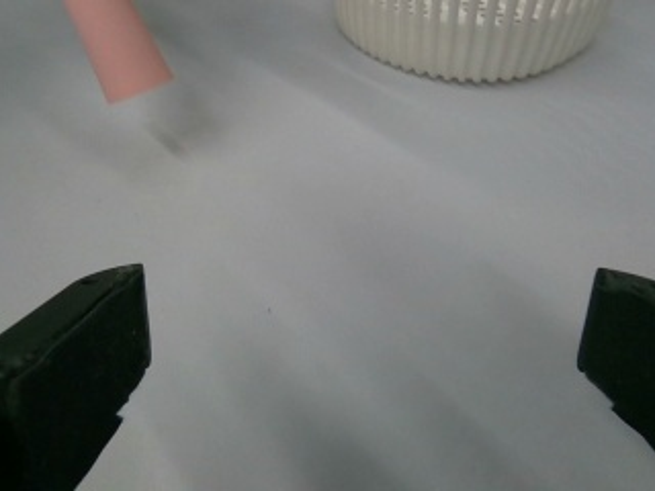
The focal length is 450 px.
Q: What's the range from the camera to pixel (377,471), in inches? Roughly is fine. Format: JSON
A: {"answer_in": 5}
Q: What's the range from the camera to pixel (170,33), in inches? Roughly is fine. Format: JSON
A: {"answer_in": 11}
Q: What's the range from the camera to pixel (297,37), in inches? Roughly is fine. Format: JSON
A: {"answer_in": 10}
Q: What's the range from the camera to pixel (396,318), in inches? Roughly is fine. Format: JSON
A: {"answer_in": 6}
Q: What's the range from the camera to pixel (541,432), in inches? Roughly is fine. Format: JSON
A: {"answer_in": 5}
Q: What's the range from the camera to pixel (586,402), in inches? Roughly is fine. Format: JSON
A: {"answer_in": 5}
